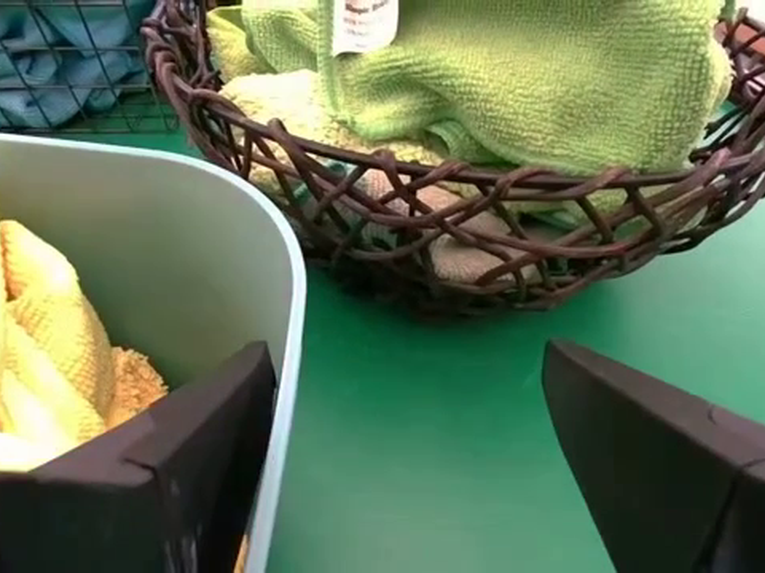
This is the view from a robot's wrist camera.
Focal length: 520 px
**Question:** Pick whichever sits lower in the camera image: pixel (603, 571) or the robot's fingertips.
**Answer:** Pixel (603, 571)

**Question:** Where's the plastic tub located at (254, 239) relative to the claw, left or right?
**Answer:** Left

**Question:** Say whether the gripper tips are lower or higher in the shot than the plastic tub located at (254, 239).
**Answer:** Lower

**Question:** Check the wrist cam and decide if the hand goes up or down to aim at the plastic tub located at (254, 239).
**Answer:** Up

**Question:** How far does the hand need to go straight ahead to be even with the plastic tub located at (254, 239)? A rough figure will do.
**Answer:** Approx. 33 mm

